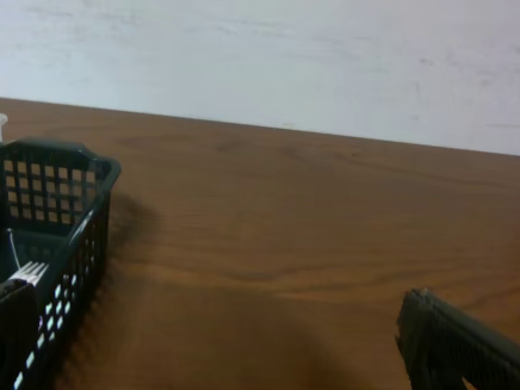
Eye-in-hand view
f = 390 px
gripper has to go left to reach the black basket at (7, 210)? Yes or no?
Yes.
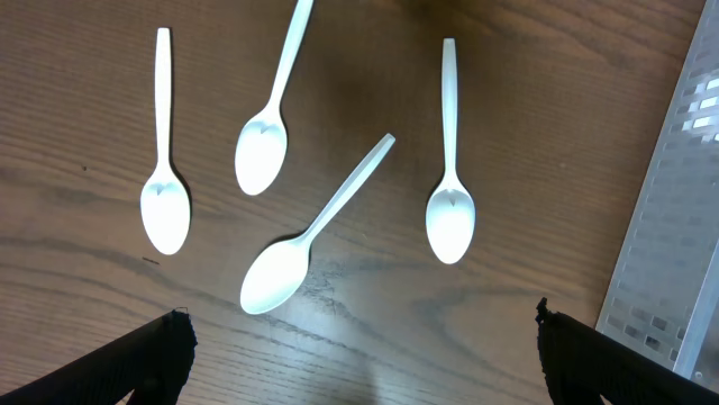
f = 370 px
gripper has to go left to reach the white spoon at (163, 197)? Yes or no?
Yes.
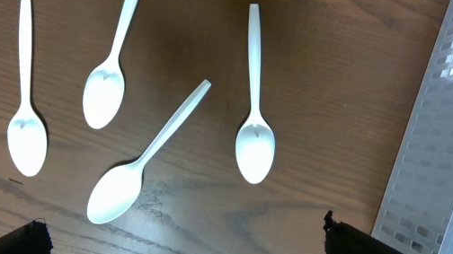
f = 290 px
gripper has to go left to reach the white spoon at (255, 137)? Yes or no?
No.
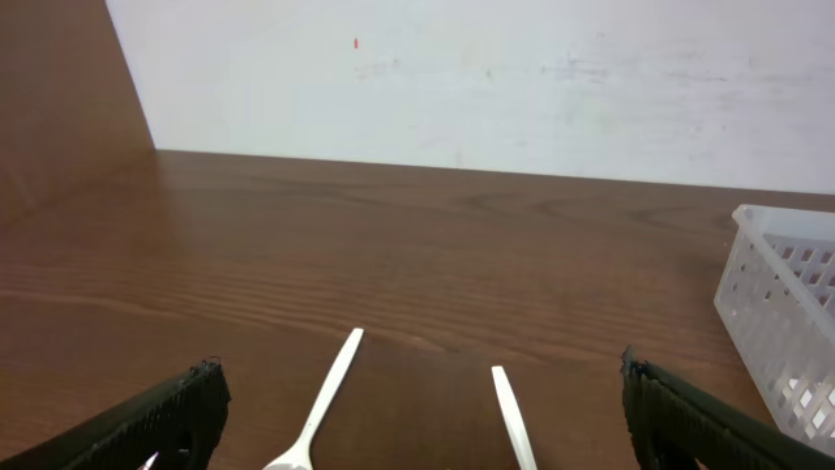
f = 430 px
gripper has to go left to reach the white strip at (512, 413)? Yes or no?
No.
